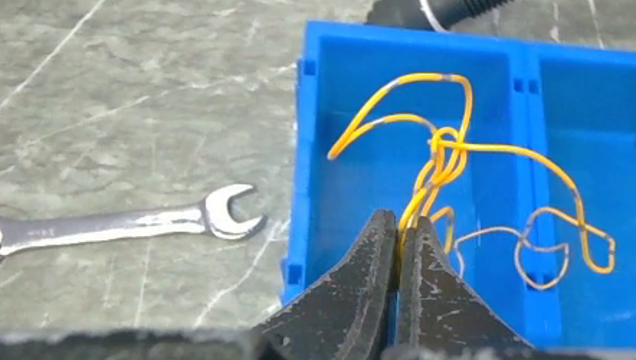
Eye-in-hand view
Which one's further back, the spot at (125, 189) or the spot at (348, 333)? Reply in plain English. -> Given the spot at (125, 189) and the spot at (348, 333), the farther one from the lens is the spot at (125, 189).
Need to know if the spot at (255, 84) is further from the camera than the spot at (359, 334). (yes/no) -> yes
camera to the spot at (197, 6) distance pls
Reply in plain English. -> The spot at (197, 6) has a depth from the camera of 557 mm.
